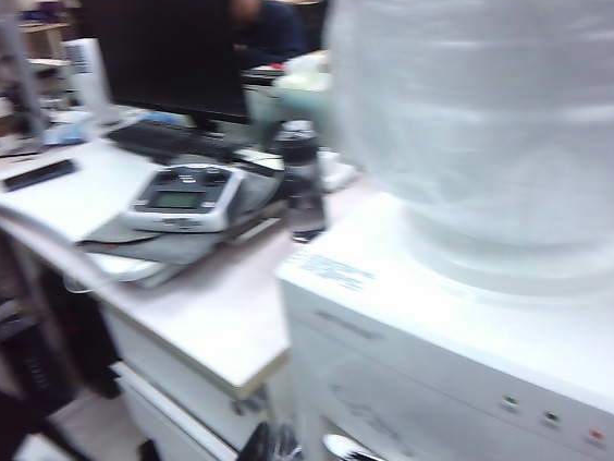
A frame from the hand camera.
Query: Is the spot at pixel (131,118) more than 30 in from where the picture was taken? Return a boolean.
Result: True
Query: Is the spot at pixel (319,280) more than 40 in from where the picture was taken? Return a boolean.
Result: False
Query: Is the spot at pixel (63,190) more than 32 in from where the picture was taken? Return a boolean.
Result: True
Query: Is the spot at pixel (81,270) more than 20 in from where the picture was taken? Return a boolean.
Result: True
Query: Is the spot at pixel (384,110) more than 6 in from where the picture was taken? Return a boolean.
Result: True
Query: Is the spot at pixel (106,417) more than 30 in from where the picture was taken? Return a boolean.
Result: True
